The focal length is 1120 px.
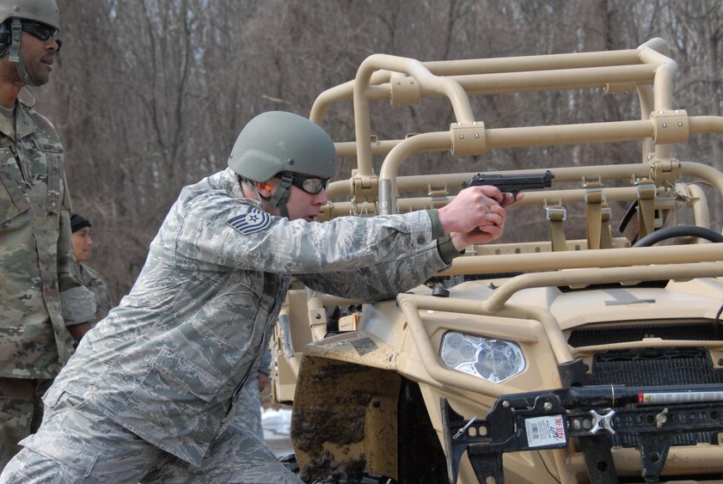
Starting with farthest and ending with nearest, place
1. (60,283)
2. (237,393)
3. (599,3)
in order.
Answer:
(599,3), (60,283), (237,393)

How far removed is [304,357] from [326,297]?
2.58 feet

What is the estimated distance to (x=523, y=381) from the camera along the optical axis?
10.0 feet

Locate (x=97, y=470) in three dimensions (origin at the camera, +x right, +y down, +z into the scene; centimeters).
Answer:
(-74, 65, 314)

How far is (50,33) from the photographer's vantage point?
3.98 meters

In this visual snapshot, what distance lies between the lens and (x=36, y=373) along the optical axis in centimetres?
384

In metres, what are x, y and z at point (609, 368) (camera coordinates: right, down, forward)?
(0.70, 0.36, 3.19)

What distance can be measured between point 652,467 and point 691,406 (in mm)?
181

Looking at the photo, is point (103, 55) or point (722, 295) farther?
point (103, 55)

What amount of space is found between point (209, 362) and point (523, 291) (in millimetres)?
1047

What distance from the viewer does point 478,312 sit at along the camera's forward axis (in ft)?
10.3

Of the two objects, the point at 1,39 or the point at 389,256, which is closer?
the point at 389,256

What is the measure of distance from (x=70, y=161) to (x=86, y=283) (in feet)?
49.5

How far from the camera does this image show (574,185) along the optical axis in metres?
13.3

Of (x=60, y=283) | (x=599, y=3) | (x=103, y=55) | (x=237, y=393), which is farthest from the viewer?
(x=103, y=55)

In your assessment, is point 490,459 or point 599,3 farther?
point 599,3

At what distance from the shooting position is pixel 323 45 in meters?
17.3

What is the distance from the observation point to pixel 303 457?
3852mm

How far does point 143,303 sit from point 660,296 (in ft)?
5.18

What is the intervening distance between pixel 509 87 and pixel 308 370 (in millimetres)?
1613

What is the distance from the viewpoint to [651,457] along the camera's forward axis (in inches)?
111

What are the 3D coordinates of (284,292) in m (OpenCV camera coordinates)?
(-0.24, 0.16, 3.50)

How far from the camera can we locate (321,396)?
376 cm
